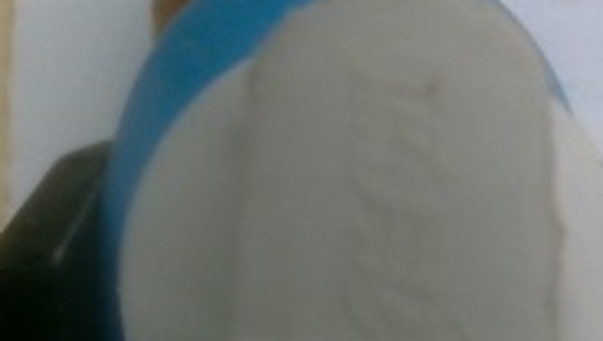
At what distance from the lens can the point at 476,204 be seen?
0.065 metres

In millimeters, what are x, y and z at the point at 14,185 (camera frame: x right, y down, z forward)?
(-176, 9, 426)

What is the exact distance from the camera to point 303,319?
6.2 centimetres

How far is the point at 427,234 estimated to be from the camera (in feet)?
0.210

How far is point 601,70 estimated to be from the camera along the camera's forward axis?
1.347 ft

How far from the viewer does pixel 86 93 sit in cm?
42.5

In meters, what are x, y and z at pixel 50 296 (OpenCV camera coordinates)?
(-0.026, 0.013, 0.073)

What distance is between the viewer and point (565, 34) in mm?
412

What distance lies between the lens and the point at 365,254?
0.208 ft

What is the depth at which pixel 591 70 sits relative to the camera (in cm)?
41.1

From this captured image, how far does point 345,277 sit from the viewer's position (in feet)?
0.207

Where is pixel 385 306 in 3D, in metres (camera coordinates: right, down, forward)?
(0.007, 0.012, 0.063)
